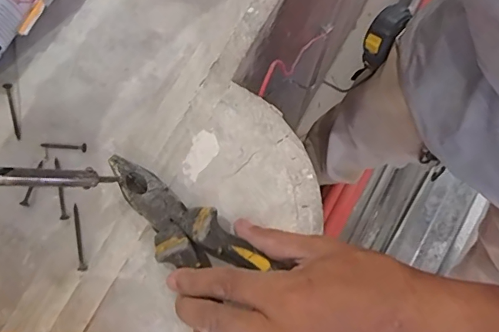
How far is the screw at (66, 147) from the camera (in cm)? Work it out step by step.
Opposite edges: (41, 146), (86, 146)
Real span ≈ 3.5 cm
Span in the image = 86 - 41 = 45 px
Focal length ≈ 440 px
Depth = focal length * real span / span in the image = 440 * 3.5 / 45 = 34.2 cm
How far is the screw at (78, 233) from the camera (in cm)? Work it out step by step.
Opposite edges: (76, 204), (82, 271)
Real span ≈ 4.8 cm
Span in the image = sqrt((82 - 76)^2 + (271 - 204)^2) = 67 px
Depth = focal length * real span / span in the image = 440 * 4.8 / 67 = 31.5 cm
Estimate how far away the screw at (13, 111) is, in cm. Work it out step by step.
Opposite edges: (7, 83), (17, 139)
Real span ≈ 4.5 cm
Span in the image = sqrt((17 - 7)^2 + (139 - 83)^2) = 57 px
Depth = focal length * real span / span in the image = 440 * 4.5 / 57 = 34.7 cm
